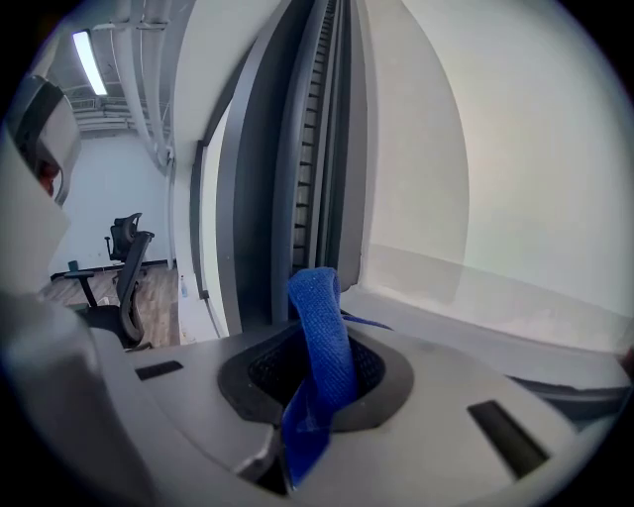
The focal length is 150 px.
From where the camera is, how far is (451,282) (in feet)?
0.32

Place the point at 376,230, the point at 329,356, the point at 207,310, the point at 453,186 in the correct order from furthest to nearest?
the point at 207,310, the point at 376,230, the point at 453,186, the point at 329,356

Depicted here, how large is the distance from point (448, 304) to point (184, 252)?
8.823 ft

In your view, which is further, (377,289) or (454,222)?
(377,289)

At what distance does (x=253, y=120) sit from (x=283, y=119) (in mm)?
24

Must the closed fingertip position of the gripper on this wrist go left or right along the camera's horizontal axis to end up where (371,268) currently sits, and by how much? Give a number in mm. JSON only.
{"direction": "right", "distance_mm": 60}

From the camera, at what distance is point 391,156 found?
0.12 m

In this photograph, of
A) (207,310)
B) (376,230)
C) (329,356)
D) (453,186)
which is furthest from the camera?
(207,310)

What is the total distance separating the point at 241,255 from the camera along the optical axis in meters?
0.11

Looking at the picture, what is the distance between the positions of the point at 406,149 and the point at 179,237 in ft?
8.96

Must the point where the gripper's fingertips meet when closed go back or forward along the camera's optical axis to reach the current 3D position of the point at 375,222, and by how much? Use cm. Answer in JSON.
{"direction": "forward", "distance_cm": 3.3}

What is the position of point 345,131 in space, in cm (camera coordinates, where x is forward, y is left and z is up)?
(9.6, -2.0, 9.1)

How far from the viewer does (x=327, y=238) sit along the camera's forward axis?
114 millimetres

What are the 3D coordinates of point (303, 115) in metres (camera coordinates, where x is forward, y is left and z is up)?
(0.084, 0.011, 0.095)

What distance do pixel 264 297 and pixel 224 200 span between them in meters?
0.09

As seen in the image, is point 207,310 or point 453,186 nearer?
point 453,186

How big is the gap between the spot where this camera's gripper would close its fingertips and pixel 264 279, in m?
0.05

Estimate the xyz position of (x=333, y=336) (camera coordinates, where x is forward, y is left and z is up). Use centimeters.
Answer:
(6.9, -0.7, -4.3)

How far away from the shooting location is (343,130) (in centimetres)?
9.6

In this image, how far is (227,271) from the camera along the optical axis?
0.390 ft

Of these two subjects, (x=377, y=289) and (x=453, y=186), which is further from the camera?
(x=377, y=289)

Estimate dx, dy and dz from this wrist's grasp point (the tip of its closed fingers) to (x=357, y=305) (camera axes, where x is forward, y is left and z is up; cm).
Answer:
(1.3, -3.9, 0.6)

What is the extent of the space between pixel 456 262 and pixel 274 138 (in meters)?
0.17

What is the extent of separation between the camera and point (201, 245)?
1.42m

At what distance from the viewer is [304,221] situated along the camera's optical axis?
104mm

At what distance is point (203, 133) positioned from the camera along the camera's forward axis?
96.3 cm

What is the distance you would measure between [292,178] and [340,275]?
3.24 inches
